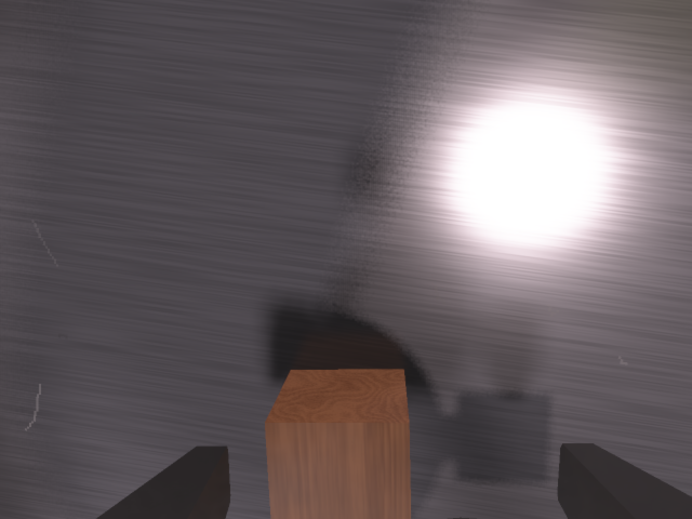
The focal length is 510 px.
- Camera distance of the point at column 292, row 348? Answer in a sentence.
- Its depth is about 5.7 inches.
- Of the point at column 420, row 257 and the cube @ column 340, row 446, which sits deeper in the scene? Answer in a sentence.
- That's the point at column 420, row 257.
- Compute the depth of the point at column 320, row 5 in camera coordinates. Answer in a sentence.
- The camera is 5.1 inches from the point at column 320, row 5.
